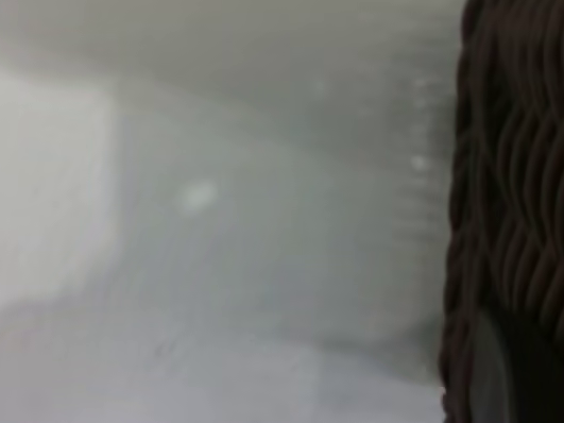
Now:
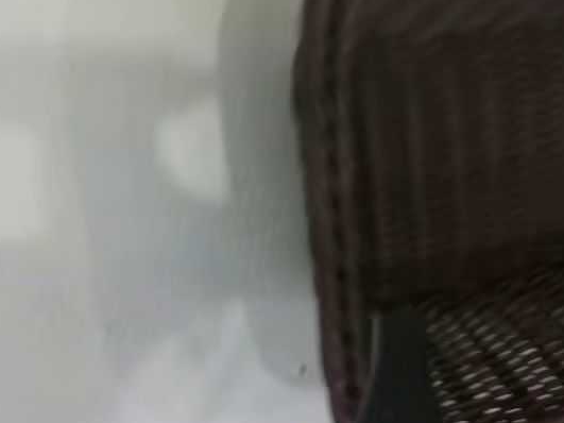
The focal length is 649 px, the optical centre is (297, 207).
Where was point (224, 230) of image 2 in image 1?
[392, 253]
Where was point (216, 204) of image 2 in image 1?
[396, 209]
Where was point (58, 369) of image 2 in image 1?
[55, 386]
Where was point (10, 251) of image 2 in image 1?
[54, 160]
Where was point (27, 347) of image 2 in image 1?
[18, 331]
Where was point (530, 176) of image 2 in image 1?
out of view
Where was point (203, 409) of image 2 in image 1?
out of view
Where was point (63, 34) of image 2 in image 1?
out of view
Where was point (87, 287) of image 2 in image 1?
[154, 267]
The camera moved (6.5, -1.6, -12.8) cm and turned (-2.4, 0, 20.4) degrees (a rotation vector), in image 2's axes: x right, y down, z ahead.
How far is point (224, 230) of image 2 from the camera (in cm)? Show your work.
Match in image 1: (392, 253)
Lens distortion: small
With the camera's turn undone = (392, 253) rotated by (2.4, 0, -20.4) degrees = (397, 190)
Disparity in x = 397 − 224 = 173 px
Pixels from centre = 397 − 297 = 100 px
Depth = (focal length × move right − pixels from centre × move ahead) / disparity = (649 × 6.5 − 100 × (-12.8)) / 173 = (4218.5 − (-1280)) / 173 = 5498.5 / 173 = 31.8 cm
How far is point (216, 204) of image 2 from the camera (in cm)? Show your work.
Match in image 1: (396, 209)
Lens distortion: small
With the camera's turn undone = (396, 209) rotated by (2.4, 0, -20.4) degrees = (386, 148)
Disparity in x = 386 − 216 = 170 px
Pixels from centre = 386 − 297 = 89 px
Depth = (focal length × move right − pixels from centre × move ahead) / disparity = (649 × 6.5 − 89 × (-12.8)) / 170 = (4218.5 − (-1139.2)) / 170 = 5357.7 / 170 = 31.5 cm
